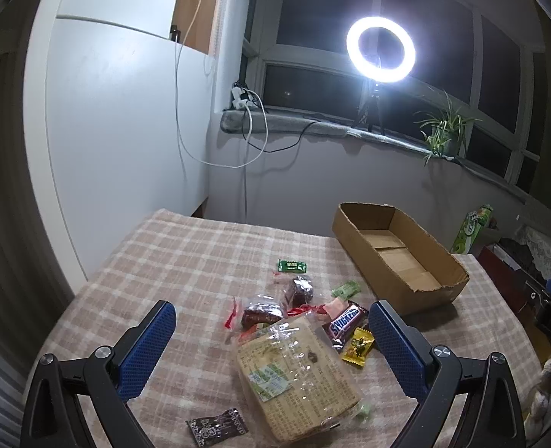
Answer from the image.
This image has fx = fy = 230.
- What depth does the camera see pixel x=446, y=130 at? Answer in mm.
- 623 mm
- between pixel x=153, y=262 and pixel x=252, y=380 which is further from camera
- pixel x=153, y=262
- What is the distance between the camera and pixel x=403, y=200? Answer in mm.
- 796 mm
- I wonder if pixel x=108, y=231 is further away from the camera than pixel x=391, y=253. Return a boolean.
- false
